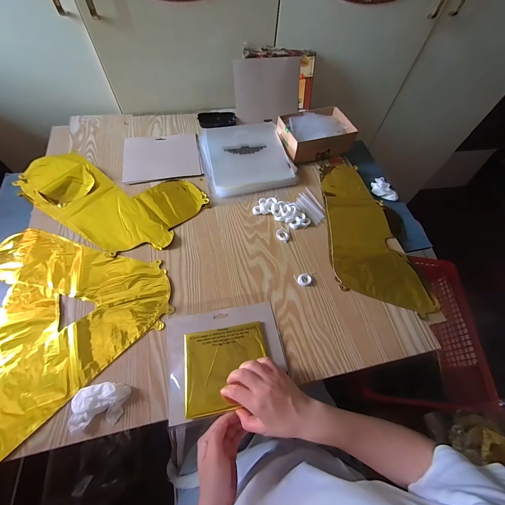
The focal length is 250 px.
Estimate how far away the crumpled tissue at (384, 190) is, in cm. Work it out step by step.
Endpoints: (374, 179), (396, 201)
True size ≈ 8.2 cm
Size in the image = √((396 − 374)² + (201 − 179)²) = 31 px
Distance from the camera = focal length × true size ÷ size in the image = 250 × 8.2 ÷ 31 = 66.1 cm
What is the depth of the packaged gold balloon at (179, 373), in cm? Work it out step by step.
Endpoints: (168, 382), (287, 362)
True size ≈ 20.8 cm
Size in the image = √((287 − 168)² + (382 − 362)²) = 121 px
Distance from the camera = focal length × true size ÷ size in the image = 250 × 20.8 ÷ 121 = 43.0 cm
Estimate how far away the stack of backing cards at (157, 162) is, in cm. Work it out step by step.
Endpoints: (123, 162), (199, 155)
True size ≈ 20.3 cm
Size in the image = √((199 − 123)² + (162 − 155)²) = 76 px
Distance from the camera = focal length × true size ÷ size in the image = 250 × 20.3 ÷ 76 = 66.8 cm
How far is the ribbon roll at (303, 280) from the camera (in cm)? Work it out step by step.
Endpoints: (295, 279), (312, 279)
True size ≈ 3.5 cm
Size in the image = 312 − 295 = 17 px
Distance from the camera = focal length × true size ÷ size in the image = 250 × 3.5 ÷ 17 = 51.5 cm
